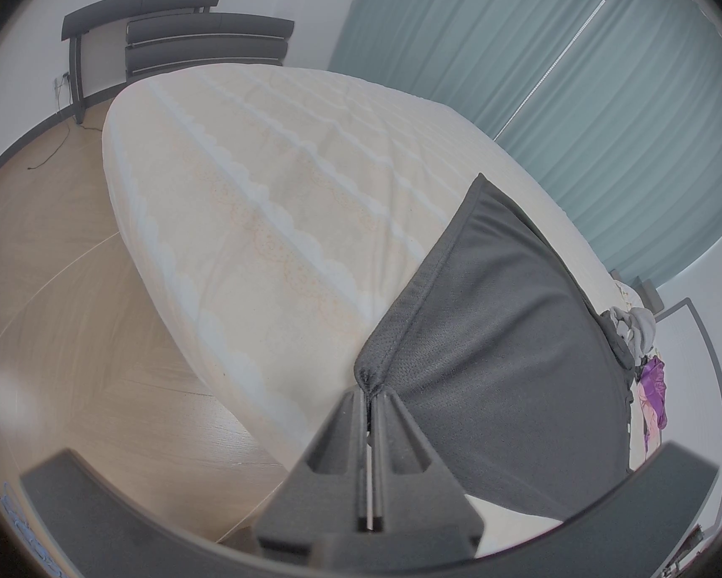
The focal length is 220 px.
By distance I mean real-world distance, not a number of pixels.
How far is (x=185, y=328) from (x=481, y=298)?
0.704ft

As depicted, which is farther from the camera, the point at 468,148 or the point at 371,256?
the point at 468,148

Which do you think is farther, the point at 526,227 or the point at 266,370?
the point at 526,227

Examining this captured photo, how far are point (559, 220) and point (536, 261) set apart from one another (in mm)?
623

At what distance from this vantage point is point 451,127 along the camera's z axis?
21.35 inches

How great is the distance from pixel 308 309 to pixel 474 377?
0.390 ft

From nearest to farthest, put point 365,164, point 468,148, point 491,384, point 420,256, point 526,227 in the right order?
point 491,384
point 420,256
point 365,164
point 526,227
point 468,148

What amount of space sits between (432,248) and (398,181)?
3.66 inches

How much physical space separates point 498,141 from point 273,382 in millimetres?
1761

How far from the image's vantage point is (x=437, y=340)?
13.4cm

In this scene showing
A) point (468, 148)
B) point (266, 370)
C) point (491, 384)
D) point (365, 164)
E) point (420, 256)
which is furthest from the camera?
point (468, 148)

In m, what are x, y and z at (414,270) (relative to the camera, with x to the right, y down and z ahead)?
(0.041, -0.014, 0.163)

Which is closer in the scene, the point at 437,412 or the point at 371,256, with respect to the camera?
the point at 437,412

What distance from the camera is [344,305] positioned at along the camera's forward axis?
0.129 m

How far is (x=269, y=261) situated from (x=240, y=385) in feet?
0.233

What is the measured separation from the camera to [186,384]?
38.5 centimetres

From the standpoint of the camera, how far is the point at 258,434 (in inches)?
4.09

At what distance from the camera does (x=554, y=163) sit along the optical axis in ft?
3.176

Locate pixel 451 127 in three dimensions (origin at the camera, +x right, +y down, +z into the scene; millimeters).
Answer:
(279, -505, 544)

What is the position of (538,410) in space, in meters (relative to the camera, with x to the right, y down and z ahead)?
(0.151, 0.108, 0.140)

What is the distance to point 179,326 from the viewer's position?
0.109m

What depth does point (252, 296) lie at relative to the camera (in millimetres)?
112

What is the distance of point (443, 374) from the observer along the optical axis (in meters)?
0.124
